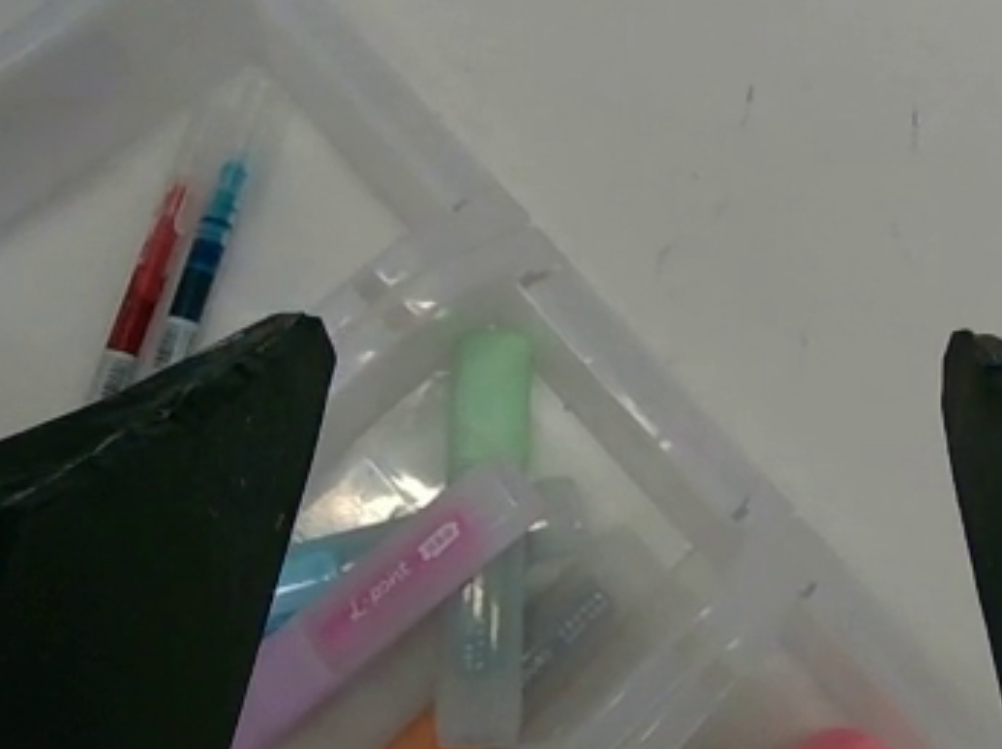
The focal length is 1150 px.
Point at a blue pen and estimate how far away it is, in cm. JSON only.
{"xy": [251, 123], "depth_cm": 37.5}
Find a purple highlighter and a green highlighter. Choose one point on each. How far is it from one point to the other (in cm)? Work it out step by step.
Purple highlighter: pixel (483, 515), depth ≈ 31.3 cm
Green highlighter: pixel (489, 407), depth ≈ 33.9 cm
Offset across the image ≈ 2.5 cm
Depth offset = 33.9 − 31.3 = 2.6 cm
Straight-line distance = √(offset across the image² + depth offset²) = √(2.5² + 2.6²) = 3.6 cm
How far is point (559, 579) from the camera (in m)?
0.347
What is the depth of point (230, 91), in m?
0.376
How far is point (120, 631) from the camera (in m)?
0.097
